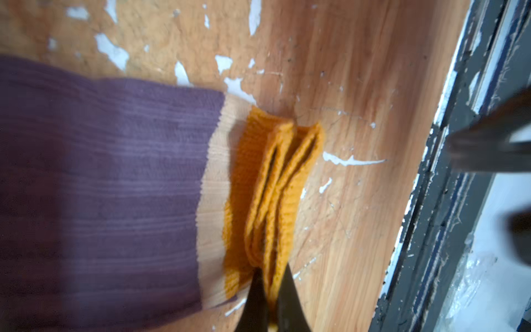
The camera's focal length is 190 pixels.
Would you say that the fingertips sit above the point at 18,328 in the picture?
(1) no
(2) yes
2
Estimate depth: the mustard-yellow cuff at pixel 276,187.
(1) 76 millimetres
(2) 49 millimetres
1
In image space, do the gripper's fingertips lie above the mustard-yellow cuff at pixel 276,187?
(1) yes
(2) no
2
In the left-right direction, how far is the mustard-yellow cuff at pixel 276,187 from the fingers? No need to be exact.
Right: 4 millimetres
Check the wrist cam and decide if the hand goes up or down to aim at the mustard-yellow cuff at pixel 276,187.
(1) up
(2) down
1
